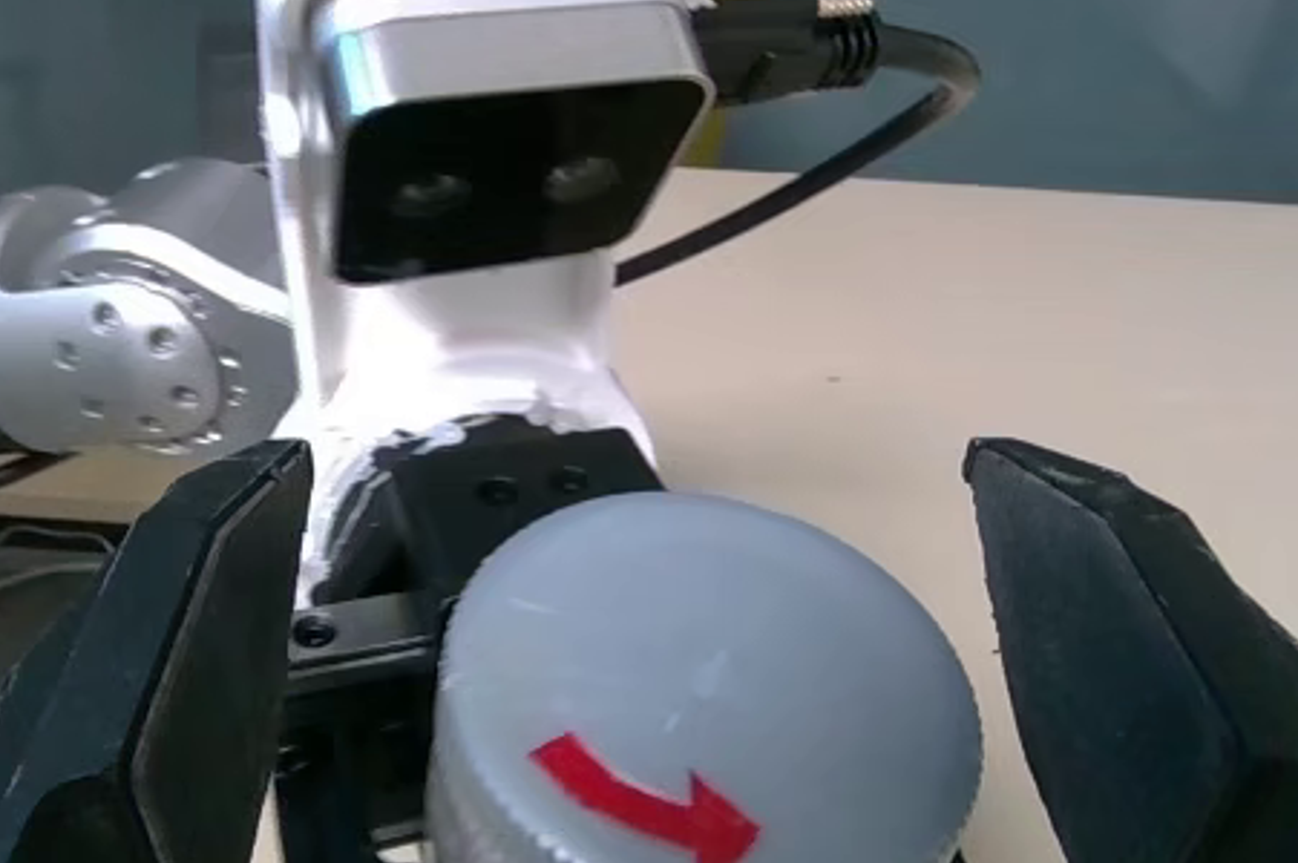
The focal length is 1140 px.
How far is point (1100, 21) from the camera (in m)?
1.20
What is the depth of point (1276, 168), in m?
1.30
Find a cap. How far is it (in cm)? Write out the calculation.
Pixel: (706, 732)
Edge pixels: (436, 714), (979, 739)
Apparent span = sqrt((979 - 436)^2 + (739 - 714)^2) = 544 px
Physical span: about 4.7 cm
Depth = focal length * physical span / apparent span = 1140 * 4.7 / 544 = 9.8 cm
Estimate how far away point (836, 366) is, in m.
0.49
